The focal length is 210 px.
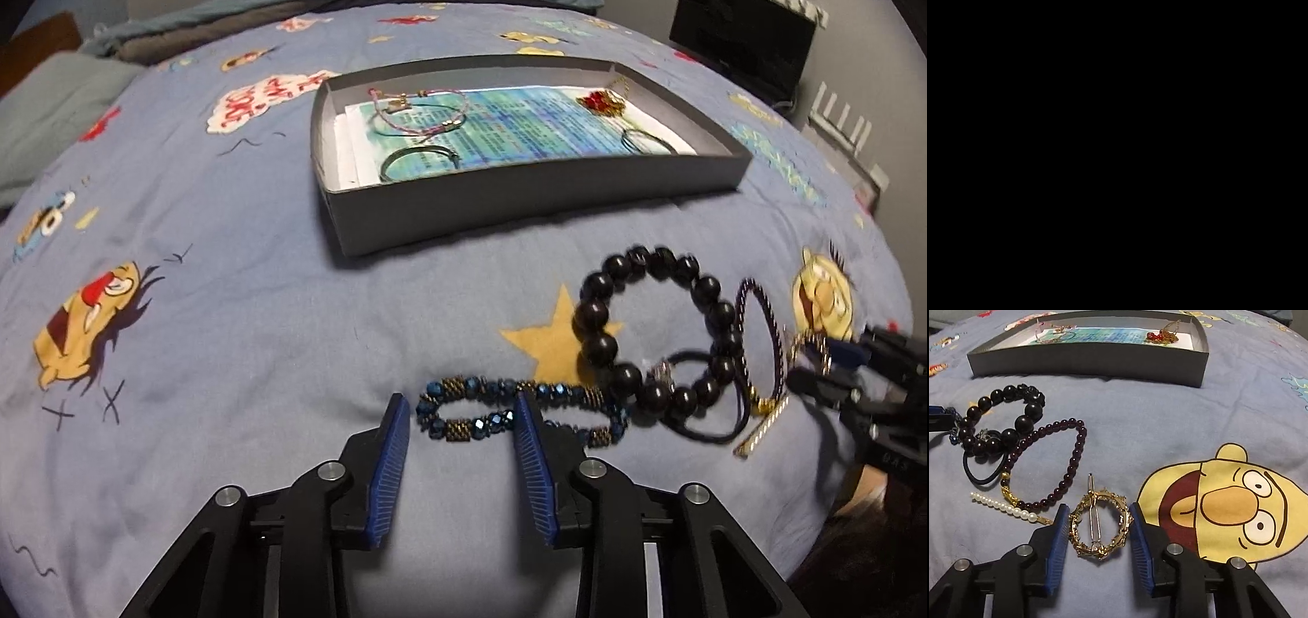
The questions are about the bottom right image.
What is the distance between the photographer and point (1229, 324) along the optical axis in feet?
1.34

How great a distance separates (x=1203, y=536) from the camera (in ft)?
0.35

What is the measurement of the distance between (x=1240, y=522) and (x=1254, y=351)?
0.33 m

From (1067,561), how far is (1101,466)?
61 millimetres

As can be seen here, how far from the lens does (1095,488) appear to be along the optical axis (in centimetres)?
12.4

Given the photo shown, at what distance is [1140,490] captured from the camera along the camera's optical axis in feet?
0.40

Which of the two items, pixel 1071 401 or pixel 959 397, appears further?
pixel 959 397

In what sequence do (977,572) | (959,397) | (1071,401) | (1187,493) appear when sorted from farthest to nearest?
1. (959,397)
2. (1071,401)
3. (1187,493)
4. (977,572)

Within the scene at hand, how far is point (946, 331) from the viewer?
1.528 feet

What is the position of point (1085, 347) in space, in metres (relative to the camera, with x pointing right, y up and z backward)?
(-0.028, 0.107, -0.172)

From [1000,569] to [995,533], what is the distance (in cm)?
6.1

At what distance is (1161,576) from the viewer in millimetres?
68

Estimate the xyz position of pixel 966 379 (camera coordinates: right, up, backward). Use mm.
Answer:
(-207, 117, -220)

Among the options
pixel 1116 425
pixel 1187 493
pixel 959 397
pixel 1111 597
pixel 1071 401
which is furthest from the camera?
pixel 959 397

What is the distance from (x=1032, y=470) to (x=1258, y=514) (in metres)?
0.15

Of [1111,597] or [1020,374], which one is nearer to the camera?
[1111,597]

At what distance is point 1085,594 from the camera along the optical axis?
93 mm

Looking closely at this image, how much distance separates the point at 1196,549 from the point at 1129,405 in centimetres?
11.0

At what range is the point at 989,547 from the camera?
0.11 metres

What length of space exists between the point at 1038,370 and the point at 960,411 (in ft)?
0.32

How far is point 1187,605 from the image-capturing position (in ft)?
0.17

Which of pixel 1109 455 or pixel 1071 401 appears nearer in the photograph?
pixel 1109 455

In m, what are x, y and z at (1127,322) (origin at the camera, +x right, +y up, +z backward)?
(0.022, 0.237, -0.300)
